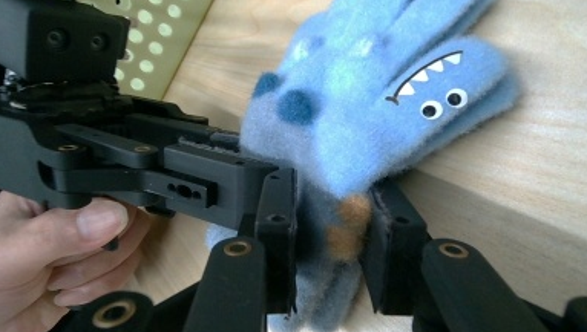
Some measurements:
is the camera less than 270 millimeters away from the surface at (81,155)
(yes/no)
yes

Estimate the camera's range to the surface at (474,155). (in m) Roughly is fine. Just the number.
0.10

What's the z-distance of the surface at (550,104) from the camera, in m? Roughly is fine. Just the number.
0.09

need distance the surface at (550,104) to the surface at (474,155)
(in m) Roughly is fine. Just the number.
0.02

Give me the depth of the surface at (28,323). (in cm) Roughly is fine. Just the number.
16

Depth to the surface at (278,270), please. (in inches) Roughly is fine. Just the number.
3

